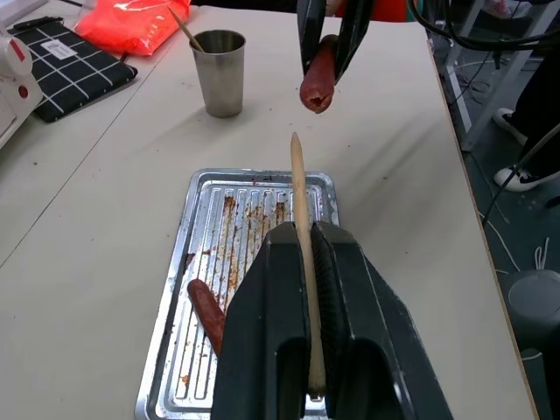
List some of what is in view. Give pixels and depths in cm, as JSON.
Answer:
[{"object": "spare stick", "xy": [184, 28], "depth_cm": 37.4}, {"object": "cup", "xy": [219, 72], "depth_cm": 37.0}, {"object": "wooden skewer", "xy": [300, 206], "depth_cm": 10.3}]

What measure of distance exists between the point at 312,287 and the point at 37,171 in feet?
1.24

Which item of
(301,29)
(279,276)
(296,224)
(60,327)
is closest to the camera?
(279,276)

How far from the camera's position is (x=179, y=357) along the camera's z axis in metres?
0.23

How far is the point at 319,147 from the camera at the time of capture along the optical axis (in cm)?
38.5

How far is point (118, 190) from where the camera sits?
0.34 m

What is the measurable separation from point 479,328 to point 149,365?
0.23 metres

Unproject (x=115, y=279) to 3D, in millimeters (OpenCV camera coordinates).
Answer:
(-126, 53, 272)

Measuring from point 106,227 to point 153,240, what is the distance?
47 millimetres

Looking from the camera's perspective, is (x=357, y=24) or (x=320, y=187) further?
(x=320, y=187)

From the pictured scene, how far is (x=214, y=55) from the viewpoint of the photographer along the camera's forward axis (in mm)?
355

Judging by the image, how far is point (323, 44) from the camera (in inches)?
7.11

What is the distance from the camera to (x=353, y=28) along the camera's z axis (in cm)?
17.9

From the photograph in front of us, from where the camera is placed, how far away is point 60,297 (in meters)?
0.26

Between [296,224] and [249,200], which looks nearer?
[296,224]

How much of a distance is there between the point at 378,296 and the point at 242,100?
1.280ft

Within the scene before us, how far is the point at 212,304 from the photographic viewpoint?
24.1 centimetres

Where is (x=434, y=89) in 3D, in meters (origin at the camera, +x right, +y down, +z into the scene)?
(0.225, -0.173, 0.477)
